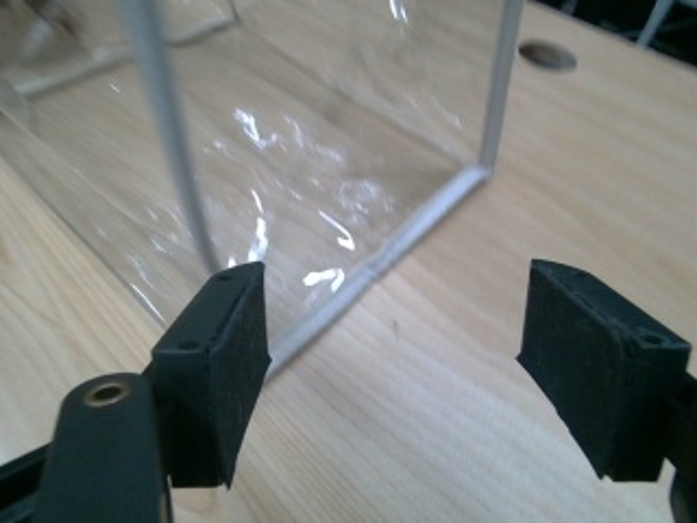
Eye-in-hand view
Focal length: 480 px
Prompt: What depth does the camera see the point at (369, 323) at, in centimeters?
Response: About 21.7 cm.

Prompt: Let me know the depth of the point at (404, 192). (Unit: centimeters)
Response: Approximately 27.1 cm.

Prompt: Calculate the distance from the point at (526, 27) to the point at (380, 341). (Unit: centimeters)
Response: Estimated: 35.0 cm.

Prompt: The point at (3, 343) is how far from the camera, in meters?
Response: The camera is 0.197 m from the point at (3, 343).

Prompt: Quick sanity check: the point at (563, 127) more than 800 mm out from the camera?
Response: No.

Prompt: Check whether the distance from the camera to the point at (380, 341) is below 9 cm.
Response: No.

